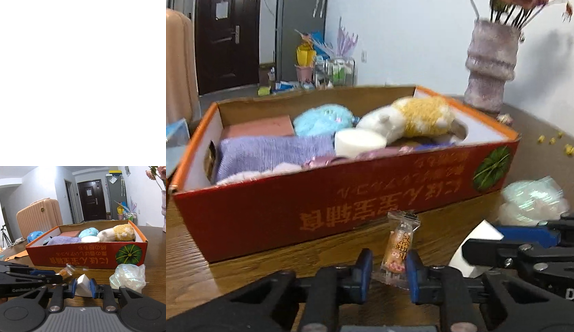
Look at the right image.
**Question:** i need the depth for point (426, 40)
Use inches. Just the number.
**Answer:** 45.0

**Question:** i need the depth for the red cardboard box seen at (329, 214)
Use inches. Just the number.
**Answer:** 7.5

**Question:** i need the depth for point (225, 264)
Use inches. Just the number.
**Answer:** 6.6

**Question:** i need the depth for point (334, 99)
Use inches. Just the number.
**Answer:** 14.9

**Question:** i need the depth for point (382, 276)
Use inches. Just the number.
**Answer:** 5.5

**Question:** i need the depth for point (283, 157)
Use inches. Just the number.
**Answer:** 10.1

